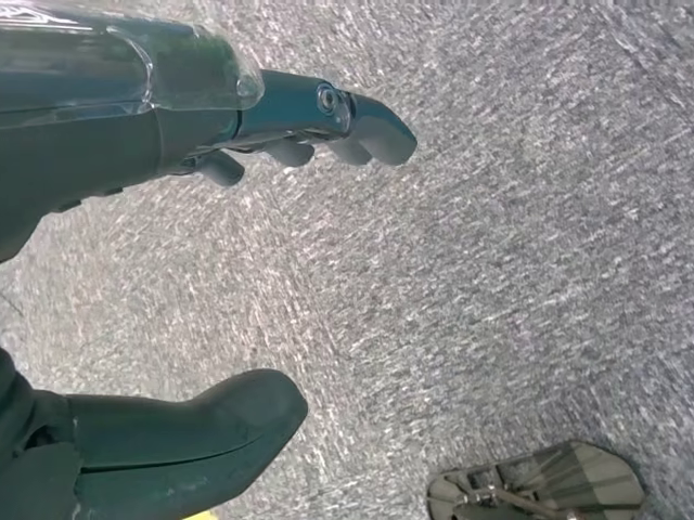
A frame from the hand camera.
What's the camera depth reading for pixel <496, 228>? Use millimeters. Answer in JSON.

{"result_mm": 423}

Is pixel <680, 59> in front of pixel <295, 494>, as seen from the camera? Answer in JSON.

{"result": true}

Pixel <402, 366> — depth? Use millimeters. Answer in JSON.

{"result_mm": 450}

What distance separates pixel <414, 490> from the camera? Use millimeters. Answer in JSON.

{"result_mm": 432}

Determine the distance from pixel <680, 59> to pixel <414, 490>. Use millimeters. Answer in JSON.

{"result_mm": 412}

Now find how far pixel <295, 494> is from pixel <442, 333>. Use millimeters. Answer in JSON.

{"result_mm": 237}

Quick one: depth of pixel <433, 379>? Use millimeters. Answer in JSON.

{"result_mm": 435}

